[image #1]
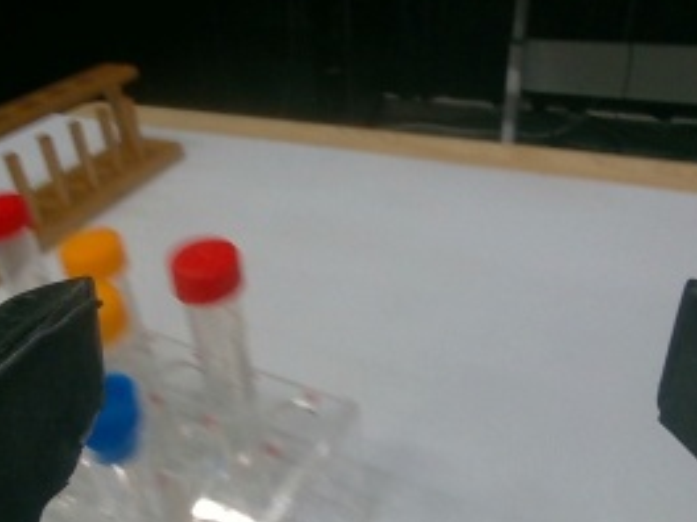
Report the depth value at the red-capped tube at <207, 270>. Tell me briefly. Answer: Maybe 15.8 centimetres.
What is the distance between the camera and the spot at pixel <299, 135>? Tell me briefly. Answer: The camera is 61.9 centimetres from the spot at pixel <299, 135>.
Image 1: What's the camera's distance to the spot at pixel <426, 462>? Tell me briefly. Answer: Estimated at 25.1 centimetres.
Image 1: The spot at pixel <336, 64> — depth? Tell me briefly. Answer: 175.4 centimetres from the camera.
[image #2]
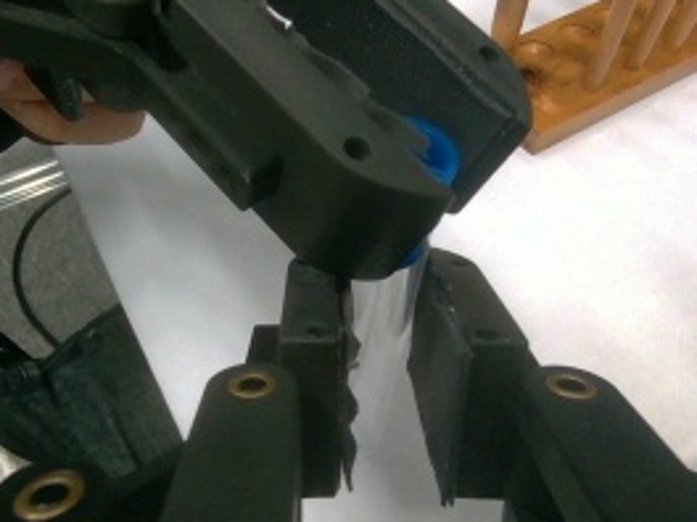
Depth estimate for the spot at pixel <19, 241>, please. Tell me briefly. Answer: About 109.2 centimetres from the camera.
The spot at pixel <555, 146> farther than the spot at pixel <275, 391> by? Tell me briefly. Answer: The spot at pixel <555, 146> is 22.8 centimetres farther back.
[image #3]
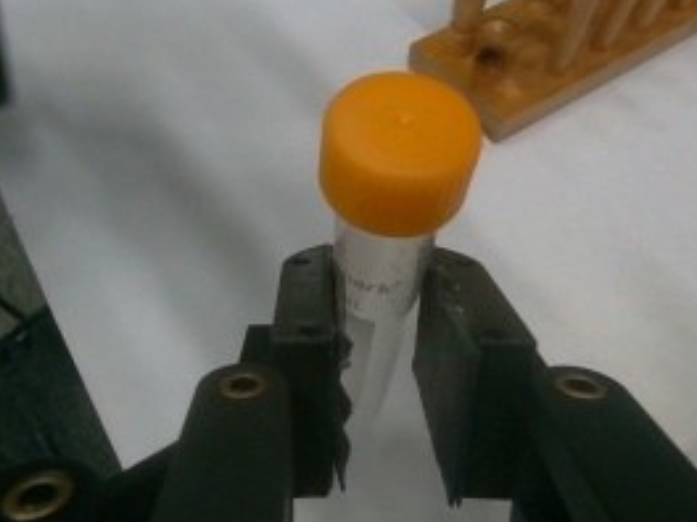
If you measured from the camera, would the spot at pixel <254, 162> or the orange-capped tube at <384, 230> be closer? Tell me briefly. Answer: Going with the orange-capped tube at <384, 230>.
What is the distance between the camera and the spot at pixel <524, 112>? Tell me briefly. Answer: 26.7 centimetres, roughly.
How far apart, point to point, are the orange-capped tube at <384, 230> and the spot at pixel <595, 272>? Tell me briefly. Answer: Best guess: 19.9 centimetres.
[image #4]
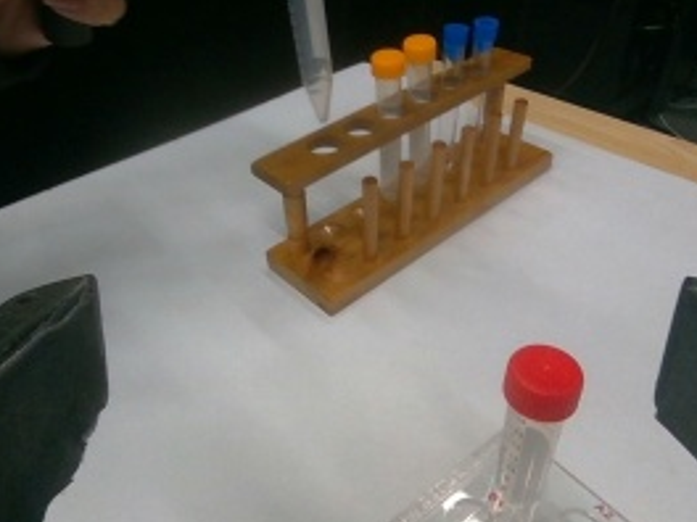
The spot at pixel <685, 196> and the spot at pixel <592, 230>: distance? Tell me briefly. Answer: They're about 8.7 centimetres apart.
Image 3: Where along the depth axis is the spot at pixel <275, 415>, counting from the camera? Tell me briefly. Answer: About 6.5 centimetres from the camera.
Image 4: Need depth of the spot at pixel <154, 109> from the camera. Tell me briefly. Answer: Its depth is about 128.7 centimetres.
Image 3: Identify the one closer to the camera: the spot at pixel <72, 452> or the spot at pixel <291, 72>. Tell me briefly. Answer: The spot at pixel <72, 452> is closer.
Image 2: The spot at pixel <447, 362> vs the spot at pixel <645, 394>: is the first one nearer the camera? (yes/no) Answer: yes
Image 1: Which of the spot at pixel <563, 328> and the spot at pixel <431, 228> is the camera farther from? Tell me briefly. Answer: The spot at pixel <431, 228> lies farther out.
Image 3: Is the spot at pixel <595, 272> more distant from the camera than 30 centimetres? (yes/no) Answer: no
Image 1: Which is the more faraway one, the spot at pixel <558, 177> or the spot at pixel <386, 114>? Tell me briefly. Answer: It would be the spot at pixel <386, 114>.
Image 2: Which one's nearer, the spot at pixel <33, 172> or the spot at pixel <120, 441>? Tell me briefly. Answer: The spot at pixel <120, 441> is nearer.
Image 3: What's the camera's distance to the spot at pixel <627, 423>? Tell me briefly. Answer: 6.5 centimetres.
